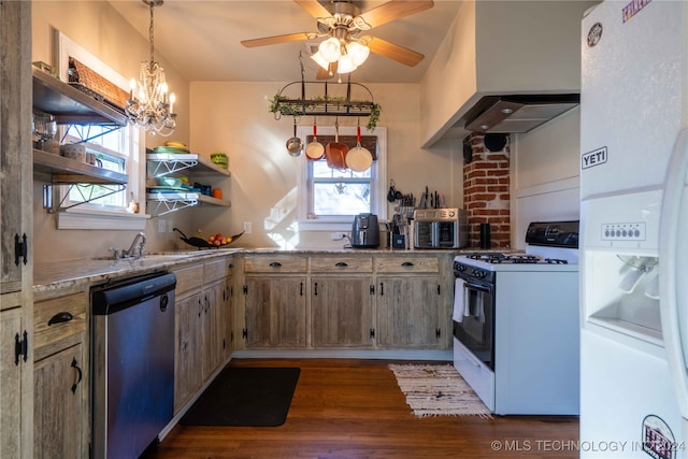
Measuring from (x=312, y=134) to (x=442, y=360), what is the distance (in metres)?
2.43

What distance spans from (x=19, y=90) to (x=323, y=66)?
5.08 feet

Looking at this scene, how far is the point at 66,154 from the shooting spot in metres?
1.55

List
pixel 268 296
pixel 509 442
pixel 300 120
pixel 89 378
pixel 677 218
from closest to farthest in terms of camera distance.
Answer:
pixel 677 218
pixel 89 378
pixel 509 442
pixel 268 296
pixel 300 120

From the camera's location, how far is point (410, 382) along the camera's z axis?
250 centimetres

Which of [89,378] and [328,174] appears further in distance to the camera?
[328,174]

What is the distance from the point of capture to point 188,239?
3160 millimetres

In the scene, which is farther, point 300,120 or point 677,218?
point 300,120

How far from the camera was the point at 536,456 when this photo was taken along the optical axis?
1.72m

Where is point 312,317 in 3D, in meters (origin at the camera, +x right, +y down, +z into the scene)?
(-0.27, 0.74, 2.91)

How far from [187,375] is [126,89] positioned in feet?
6.48

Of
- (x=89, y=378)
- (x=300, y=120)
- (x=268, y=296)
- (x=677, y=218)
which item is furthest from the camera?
(x=300, y=120)

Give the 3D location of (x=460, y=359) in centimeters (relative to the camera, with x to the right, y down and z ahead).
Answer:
(88, 98, 260)

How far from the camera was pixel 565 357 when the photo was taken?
205 centimetres

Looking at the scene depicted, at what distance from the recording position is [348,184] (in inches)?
141

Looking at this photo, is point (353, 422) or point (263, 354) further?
point (263, 354)

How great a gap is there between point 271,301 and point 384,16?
7.25 feet

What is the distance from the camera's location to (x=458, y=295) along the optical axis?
8.11 feet

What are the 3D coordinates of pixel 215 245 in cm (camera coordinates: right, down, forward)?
(-120, 15, 322)

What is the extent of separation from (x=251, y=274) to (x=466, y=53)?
7.57 ft

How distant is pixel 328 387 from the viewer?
2.42 metres

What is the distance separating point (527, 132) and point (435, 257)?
1335mm

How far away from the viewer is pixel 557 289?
81.2 inches
